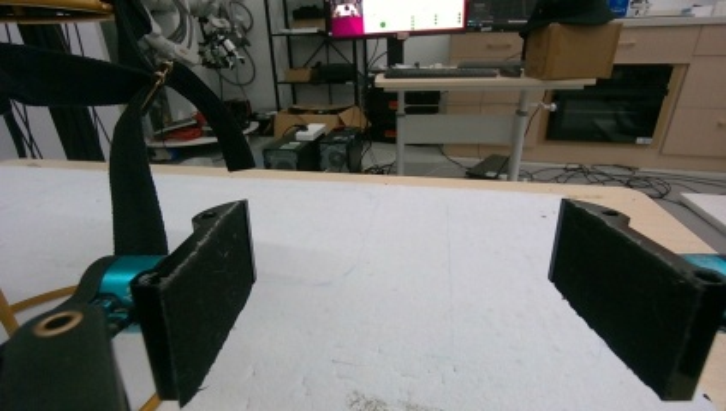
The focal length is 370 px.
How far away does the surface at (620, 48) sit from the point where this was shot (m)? The camera is separated from the surface at (620, 48) by 1.985m.
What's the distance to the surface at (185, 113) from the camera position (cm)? The surface at (185, 113) appears at a camera distance of 275.5cm.
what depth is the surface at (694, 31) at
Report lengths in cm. Looking through the camera, the surface at (694, 31) is about 186.3cm away.
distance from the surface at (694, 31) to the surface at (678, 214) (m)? The distance from the surface at (694, 31) to the surface at (678, 214) is 0.968m.
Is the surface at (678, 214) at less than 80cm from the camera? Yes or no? no
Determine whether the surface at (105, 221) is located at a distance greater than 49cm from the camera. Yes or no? no
